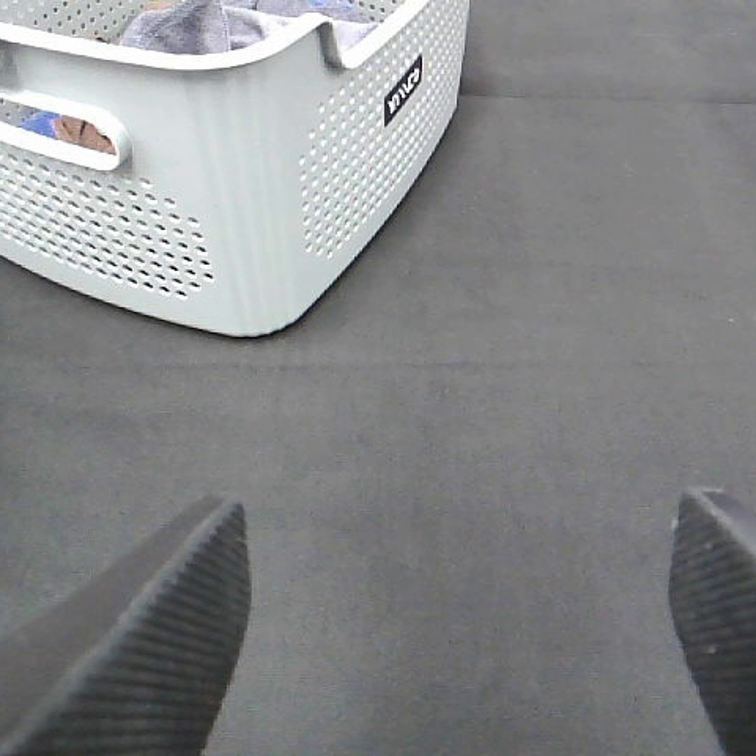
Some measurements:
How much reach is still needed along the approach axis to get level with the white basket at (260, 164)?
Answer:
That'd be 0.29 metres.
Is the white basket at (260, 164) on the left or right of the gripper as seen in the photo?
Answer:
That's left.
